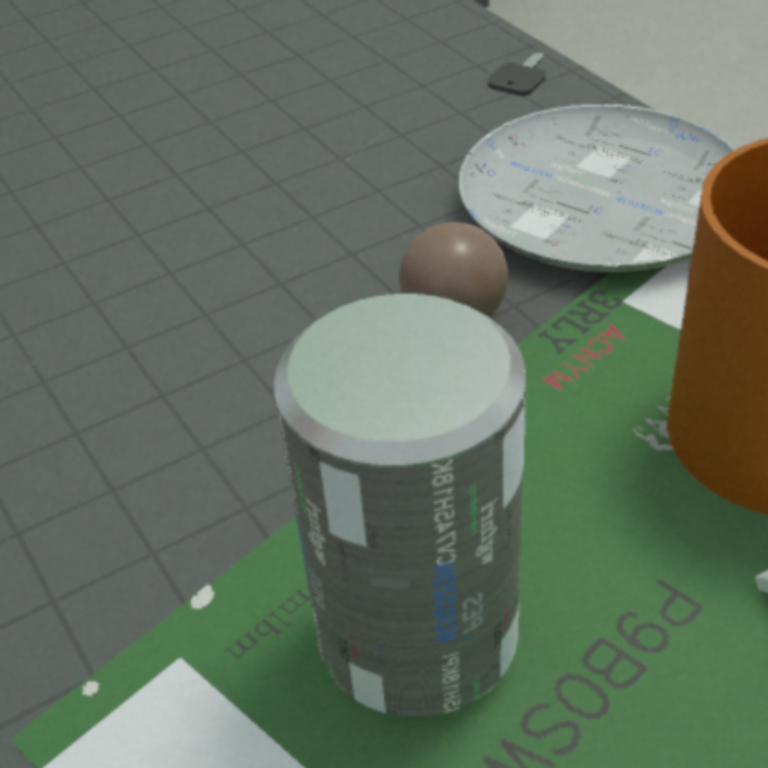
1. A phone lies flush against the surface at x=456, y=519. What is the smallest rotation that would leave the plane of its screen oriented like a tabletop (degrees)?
90
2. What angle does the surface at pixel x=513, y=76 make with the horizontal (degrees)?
0
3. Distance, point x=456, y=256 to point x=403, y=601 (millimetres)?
191
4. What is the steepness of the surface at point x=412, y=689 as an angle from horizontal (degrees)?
90
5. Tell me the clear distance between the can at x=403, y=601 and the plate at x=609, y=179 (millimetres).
165
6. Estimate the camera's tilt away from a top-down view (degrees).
48
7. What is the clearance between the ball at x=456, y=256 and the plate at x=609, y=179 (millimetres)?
21
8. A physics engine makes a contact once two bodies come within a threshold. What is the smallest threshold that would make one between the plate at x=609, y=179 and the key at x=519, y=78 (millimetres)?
45
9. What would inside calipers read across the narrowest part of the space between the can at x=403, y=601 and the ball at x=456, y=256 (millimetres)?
112
